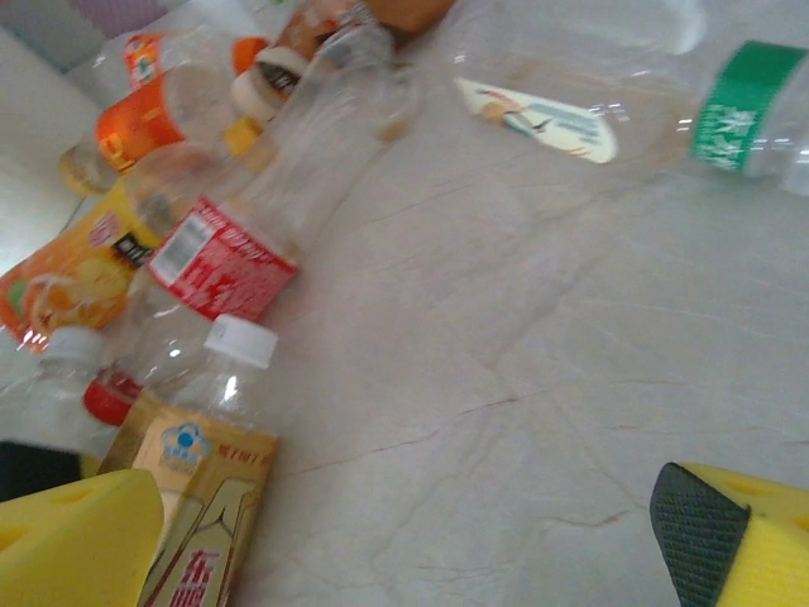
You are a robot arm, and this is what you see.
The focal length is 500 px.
If the arm was aimed at the white cap located at (243,340) but stopped at the red cap located at (114,391), on which side of its target did it miss, right or left?
Answer: Left.
Suppose the white cap located at (243,340) gets carried past the red cap located at (114,391) to its far side. Would it go left or right across the image?
Answer: Left.
